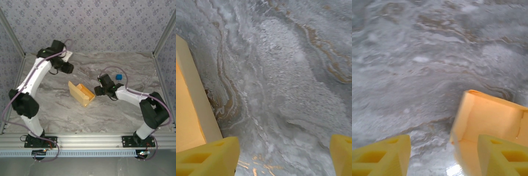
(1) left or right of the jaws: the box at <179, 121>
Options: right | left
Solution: left
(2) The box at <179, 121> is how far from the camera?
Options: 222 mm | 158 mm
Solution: 158 mm
